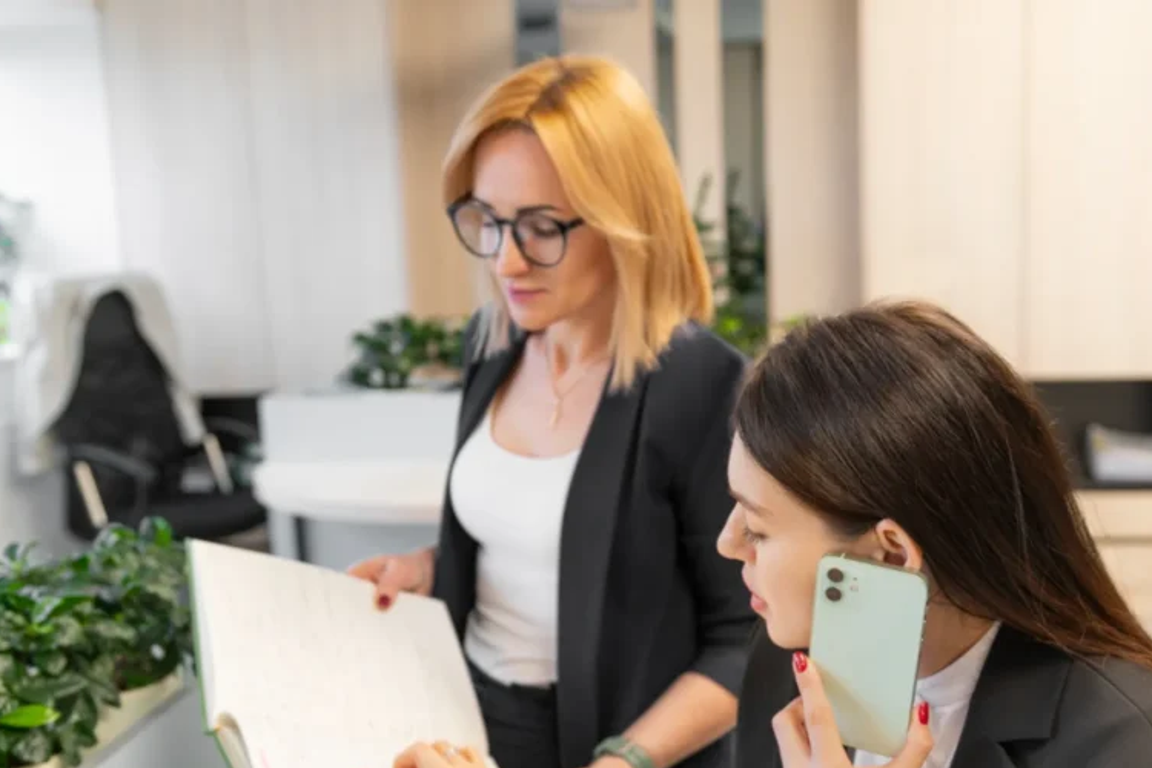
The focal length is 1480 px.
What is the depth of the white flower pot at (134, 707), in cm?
139.0
